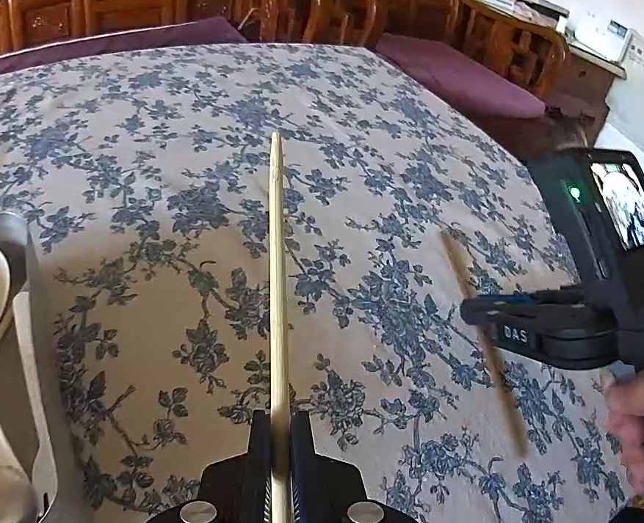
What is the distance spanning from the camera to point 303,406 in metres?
0.24

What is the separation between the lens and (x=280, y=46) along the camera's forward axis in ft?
2.39

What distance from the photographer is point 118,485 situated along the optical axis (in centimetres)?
18.7

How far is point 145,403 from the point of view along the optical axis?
0.22 m

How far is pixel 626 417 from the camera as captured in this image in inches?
7.35

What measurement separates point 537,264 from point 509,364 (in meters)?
0.14

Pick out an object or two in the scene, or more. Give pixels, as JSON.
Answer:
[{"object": "pale bamboo chopstick", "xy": [277, 269]}]

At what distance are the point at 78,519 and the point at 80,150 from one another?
358 millimetres

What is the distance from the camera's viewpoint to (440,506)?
0.694ft

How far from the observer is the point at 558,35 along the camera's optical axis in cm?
111.5

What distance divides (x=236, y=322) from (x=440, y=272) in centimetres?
16.8

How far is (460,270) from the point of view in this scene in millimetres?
361

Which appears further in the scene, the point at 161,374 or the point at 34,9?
the point at 34,9

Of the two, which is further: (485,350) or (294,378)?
(485,350)

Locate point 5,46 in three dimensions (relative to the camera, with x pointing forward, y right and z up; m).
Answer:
(0.948, -0.870, 0.651)

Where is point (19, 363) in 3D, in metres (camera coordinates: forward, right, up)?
(0.220, -0.179, -0.057)

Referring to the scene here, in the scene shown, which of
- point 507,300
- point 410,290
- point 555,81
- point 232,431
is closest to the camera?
point 232,431

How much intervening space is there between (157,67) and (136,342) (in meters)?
0.49
